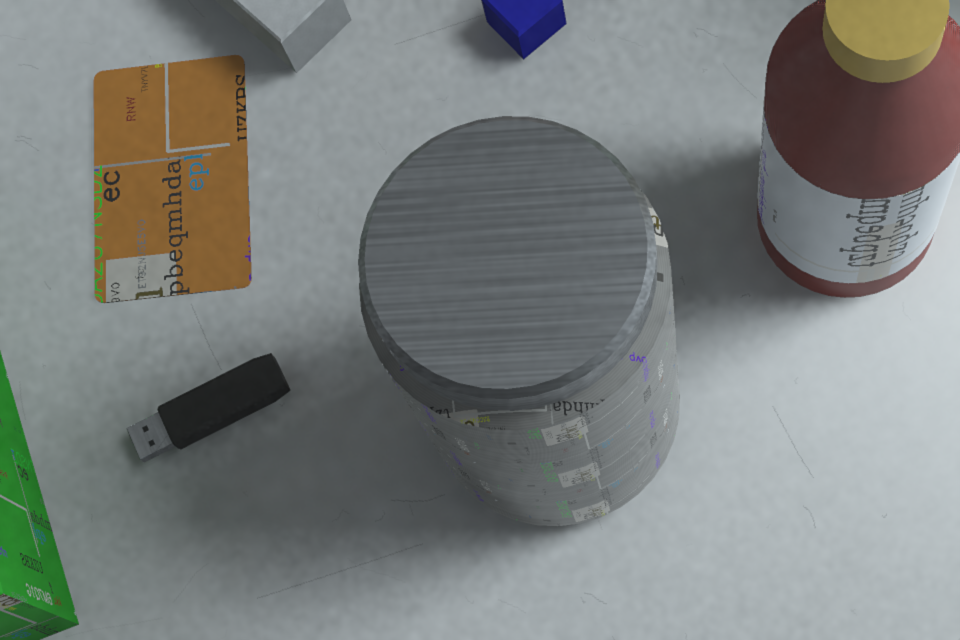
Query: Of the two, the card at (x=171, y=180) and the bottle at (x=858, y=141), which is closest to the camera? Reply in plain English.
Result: Between the card at (x=171, y=180) and the bottle at (x=858, y=141), the one closer to the camera is the bottle.
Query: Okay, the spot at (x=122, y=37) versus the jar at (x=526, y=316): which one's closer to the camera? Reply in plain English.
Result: Comparing the spot at (x=122, y=37) and the jar at (x=526, y=316), the smaller distance from the camera belongs to the jar at (x=526, y=316).
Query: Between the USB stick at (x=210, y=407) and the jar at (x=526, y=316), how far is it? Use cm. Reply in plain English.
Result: Going straight from the jar at (x=526, y=316) to the USB stick at (x=210, y=407) covers 18.4 cm.
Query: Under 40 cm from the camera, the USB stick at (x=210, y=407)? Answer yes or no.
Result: no
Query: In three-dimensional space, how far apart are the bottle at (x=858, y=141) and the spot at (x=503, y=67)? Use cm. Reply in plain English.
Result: Taking depth into account, the bottle at (x=858, y=141) and the spot at (x=503, y=67) are 17.4 cm apart.
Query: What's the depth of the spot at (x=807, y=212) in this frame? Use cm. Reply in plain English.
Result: The distance between the lens and the spot at (x=807, y=212) is 51.7 cm.
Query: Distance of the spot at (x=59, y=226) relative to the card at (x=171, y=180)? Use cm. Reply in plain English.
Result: The card at (x=171, y=180) and the spot at (x=59, y=226) sit about 4.2 cm from each other.
